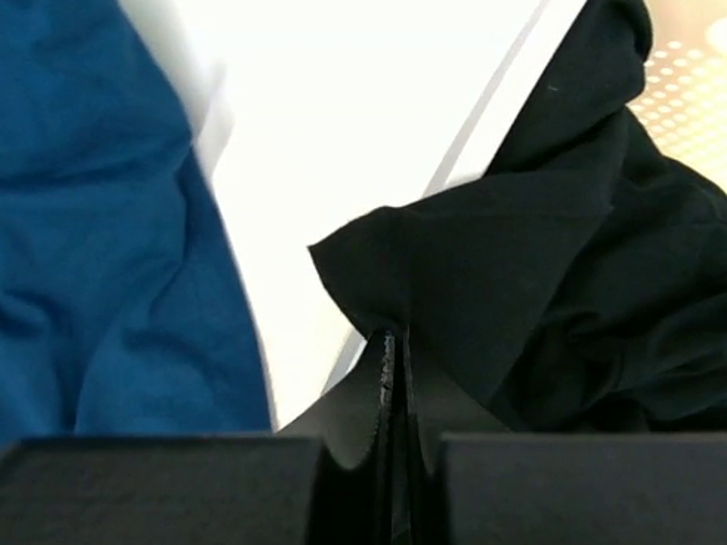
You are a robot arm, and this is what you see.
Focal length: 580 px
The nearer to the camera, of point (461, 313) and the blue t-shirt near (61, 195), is point (461, 313).
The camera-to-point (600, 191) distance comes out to 0.164 meters.
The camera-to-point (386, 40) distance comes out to 0.358 meters.
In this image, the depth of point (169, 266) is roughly 0.326 meters.
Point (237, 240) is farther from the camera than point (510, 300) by 0.190 meters.
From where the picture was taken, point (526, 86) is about 0.165 meters away.
